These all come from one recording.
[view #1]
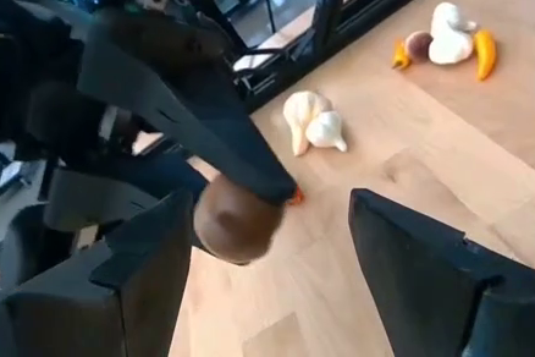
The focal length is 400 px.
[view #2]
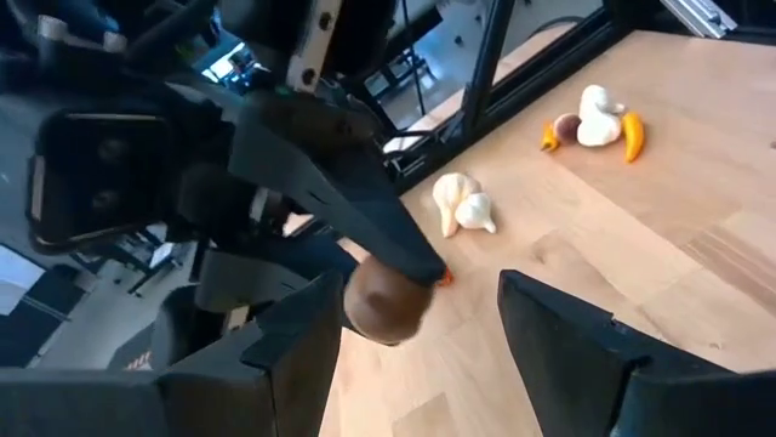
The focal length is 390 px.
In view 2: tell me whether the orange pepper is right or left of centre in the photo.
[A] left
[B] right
[B]
